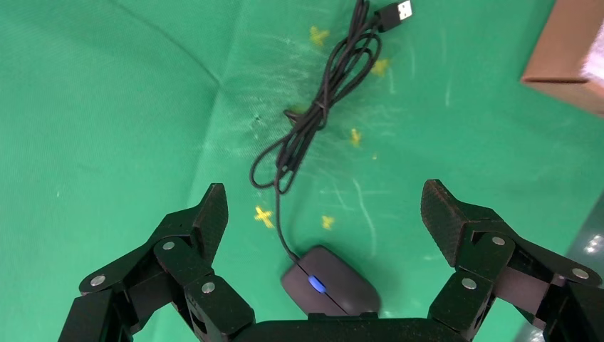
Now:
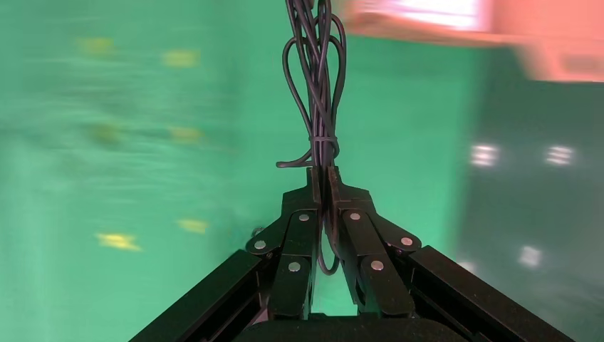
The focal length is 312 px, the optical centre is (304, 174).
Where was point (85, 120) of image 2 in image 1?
[298, 101]
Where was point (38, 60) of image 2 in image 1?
[286, 38]
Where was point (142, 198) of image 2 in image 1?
[310, 185]
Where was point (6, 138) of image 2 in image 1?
[234, 99]
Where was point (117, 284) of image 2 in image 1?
[258, 256]
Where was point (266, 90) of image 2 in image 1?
[451, 119]
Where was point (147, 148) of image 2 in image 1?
[334, 142]
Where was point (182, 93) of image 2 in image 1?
[383, 101]
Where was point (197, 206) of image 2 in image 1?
[350, 208]
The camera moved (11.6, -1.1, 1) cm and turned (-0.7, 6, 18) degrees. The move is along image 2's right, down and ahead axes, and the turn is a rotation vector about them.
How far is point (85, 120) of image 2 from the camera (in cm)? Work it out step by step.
Match in image 1: (298, 101)
Lens distortion: small
With the camera's turn undone = (298, 101) rotated by (0.7, -6, -18) degrees = (242, 107)
Shift in x = 242 - 85 = 157 px
Pixels from centre = 242 - 304 = -62 px
Depth = (focal length × move right - pixels from centre × move ahead) / shift = (312 × 11.6 - (-62) × 1) / 157 = (3619.2 - (-62)) / 157 = 3681.2 / 157 = 23.4 cm
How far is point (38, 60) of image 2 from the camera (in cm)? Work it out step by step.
Match in image 1: (286, 38)
Lens distortion: small
With the camera's turn undone = (286, 38) rotated by (0.7, -6, -18) degrees = (210, 49)
Shift in x = 210 - 38 = 172 px
Pixels from centre = 210 - 304 = -94 px
Depth = (focal length × move right - pixels from centre × move ahead) / shift = (312 × 11.6 - (-94) × 1) / 172 = (3619.2 - (-94)) / 172 = 3713.2 / 172 = 21.6 cm
